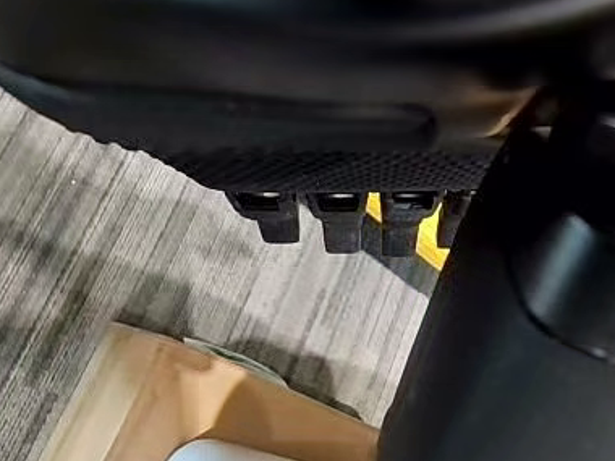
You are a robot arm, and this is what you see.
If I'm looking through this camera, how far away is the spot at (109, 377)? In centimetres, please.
50 centimetres.
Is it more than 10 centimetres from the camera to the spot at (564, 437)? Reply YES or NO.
NO.
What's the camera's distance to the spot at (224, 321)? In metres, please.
0.60 metres.
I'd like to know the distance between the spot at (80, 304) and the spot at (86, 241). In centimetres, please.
6 centimetres.
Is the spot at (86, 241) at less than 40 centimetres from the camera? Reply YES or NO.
NO.
